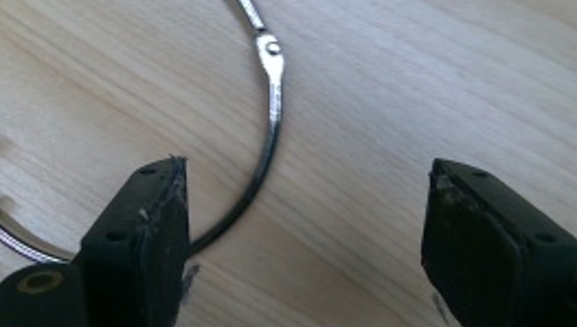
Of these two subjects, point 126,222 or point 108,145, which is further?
point 108,145

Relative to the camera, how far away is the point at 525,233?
0.235 feet

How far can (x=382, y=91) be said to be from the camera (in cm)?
13.0

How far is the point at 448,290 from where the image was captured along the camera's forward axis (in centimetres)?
9.1

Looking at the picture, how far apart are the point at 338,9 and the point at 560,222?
0.273 ft

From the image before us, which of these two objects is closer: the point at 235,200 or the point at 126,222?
the point at 126,222

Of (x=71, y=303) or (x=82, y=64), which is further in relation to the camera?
(x=82, y=64)

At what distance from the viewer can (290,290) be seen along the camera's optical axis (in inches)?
4.85

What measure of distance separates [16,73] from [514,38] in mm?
133

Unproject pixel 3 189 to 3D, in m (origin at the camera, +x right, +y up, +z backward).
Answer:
(-0.073, -0.007, -0.118)

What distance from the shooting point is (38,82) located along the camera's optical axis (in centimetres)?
12.1

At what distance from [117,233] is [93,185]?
5.7 centimetres

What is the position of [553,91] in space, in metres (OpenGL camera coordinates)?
(0.073, 0.020, -0.135)

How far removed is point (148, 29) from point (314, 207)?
64 mm

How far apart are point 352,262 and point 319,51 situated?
5.6cm

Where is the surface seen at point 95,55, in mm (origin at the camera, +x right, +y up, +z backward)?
(-50, 28, -122)

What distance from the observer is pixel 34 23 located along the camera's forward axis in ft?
0.398

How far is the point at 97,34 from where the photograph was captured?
0.403 feet

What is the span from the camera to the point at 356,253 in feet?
0.413

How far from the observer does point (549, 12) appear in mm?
136

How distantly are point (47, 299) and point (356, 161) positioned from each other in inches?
3.36
